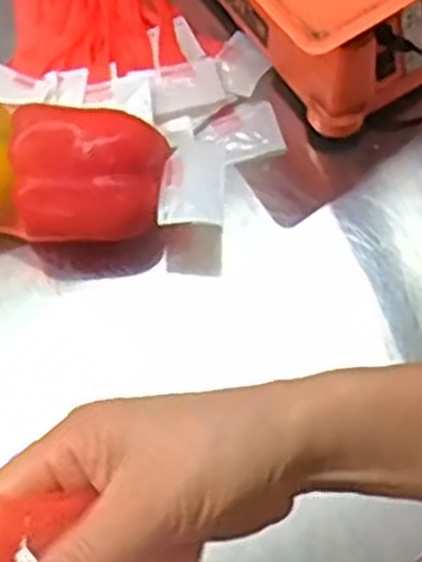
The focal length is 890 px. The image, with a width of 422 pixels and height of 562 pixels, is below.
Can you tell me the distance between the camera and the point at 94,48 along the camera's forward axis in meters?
0.640

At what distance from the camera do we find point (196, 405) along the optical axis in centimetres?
35.0

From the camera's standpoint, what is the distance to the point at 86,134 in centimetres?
53.3

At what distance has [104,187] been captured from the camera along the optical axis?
1.760 feet

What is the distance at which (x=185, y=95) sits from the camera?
24.59 inches

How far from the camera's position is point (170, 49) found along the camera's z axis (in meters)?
0.647

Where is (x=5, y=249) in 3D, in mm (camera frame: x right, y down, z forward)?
(-135, -21, 603)

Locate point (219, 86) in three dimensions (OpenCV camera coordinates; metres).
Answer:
(0.007, -0.137, 0.627)

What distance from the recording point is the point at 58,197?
53.6 centimetres

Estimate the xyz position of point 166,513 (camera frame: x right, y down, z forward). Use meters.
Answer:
(-0.016, 0.084, 0.325)

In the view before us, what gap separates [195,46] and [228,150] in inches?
3.36

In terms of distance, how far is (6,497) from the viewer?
34.7 centimetres

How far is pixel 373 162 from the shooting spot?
2.099 ft
